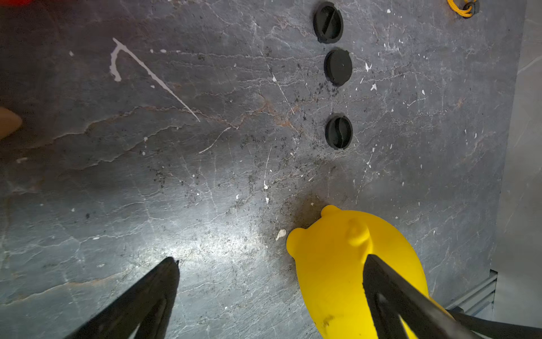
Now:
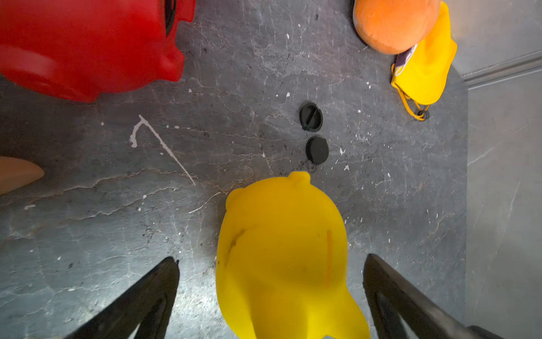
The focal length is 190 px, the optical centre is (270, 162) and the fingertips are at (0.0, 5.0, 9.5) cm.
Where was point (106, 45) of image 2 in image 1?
out of view
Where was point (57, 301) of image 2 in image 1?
[85, 249]
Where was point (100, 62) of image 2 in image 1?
out of view
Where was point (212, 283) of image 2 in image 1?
[238, 222]
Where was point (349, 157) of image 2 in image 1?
[377, 74]
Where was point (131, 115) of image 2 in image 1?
[104, 40]
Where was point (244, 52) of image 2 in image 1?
out of view
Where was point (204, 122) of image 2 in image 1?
[196, 42]
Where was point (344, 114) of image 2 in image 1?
[370, 17]
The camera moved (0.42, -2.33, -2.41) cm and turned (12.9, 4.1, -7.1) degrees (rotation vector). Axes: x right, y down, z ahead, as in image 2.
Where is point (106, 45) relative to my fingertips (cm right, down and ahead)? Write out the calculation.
In image 1: out of view, so can't triangulate
Estimated depth ≈ 8.8 cm
Right of the camera ≈ -7.6 cm
Down from the camera ≈ -5.1 cm
From the fingertips = (right, down, depth) - fingertips = (-7.6, -5.1, 8.8) - (0.0, 5.0, 9.5) = (-7.6, -10.1, -0.7) cm
Between the fingers? no
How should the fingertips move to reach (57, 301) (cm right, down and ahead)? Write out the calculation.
In image 1: (85, 249)
Lens distortion: small
With the camera's turn undone = (85, 249) rotated by (-12.9, -4.1, 7.1) degrees = (13, 287)
Disparity in x = 13 - 57 = -44 px
Pixels from centre = 13 - 270 = -257 px
Depth = (focal length × move right - pixels from centre × move ahead) / disparity = (190 × 0.42 - (-257) × (-2.41)) / (-44) = (79.8 - 619.37) / (-44) = -539.57 / (-44) = 12.3 cm
Right of the camera ≈ -13.8 cm
Down from the camera ≈ 8.5 cm
From the fingertips = (right, down, depth) - fingertips = (-13.8, 8.5, 12.3) - (0.0, 5.0, 9.5) = (-13.8, 3.5, 2.8) cm
Between the fingers? no
